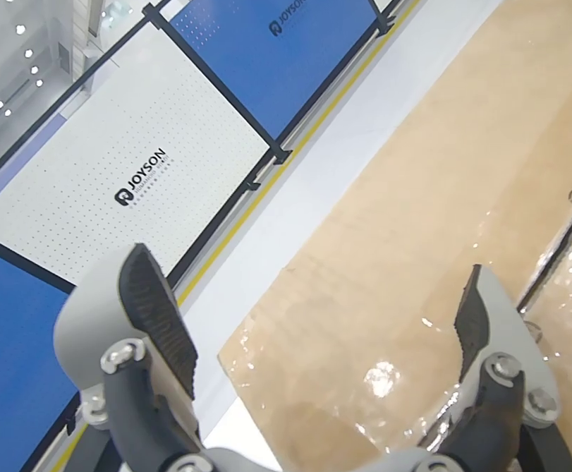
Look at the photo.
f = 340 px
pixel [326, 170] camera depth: 6.2 feet
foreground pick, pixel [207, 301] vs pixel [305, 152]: pixel [207, 301]
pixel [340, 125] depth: 7.0 feet
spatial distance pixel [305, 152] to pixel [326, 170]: 1.3 feet
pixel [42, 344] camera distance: 6.1 feet
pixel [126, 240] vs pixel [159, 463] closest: pixel [159, 463]
